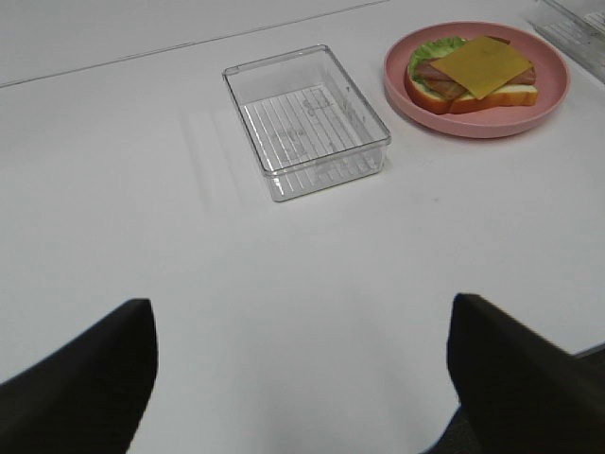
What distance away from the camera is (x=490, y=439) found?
100mm

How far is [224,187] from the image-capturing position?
0.493 metres

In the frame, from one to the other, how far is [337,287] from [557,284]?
18.5cm

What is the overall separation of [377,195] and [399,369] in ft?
0.587

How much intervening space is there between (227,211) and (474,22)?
41.3 centimetres

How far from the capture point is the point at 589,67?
23.04 inches

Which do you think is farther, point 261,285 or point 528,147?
point 528,147

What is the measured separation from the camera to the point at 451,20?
68.6 cm

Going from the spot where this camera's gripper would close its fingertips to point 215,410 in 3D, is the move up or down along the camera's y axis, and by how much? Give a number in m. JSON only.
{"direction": "down", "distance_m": 0.118}

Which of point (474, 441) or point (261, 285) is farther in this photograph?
point (261, 285)

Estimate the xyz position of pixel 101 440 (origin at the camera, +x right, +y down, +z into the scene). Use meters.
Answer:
(-0.038, 0.045, 0.091)

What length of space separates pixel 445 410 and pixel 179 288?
0.238 m

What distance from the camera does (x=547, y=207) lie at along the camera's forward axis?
1.476 ft

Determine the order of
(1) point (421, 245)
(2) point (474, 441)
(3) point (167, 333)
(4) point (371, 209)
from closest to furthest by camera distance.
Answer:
(2) point (474, 441), (3) point (167, 333), (1) point (421, 245), (4) point (371, 209)

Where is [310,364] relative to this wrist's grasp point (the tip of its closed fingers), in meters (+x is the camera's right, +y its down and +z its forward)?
(0.008, 0.091, 0.242)

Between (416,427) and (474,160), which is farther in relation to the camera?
(474,160)

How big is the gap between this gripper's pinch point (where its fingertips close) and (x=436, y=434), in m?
0.258

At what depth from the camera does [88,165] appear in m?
0.528

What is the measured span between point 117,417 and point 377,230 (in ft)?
1.196

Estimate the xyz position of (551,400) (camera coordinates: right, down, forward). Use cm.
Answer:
(4.1, 3.2, 7.7)

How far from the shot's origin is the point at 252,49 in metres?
0.667

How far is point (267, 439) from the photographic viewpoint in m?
0.330

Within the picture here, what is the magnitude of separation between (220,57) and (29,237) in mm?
346

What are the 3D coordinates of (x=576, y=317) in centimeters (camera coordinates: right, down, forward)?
(22.0, 8.9, 37.6)

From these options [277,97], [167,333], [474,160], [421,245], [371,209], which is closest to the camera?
[167,333]

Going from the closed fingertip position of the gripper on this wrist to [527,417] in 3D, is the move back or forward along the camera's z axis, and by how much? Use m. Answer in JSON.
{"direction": "back", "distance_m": 0.036}

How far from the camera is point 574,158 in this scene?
1.610 ft
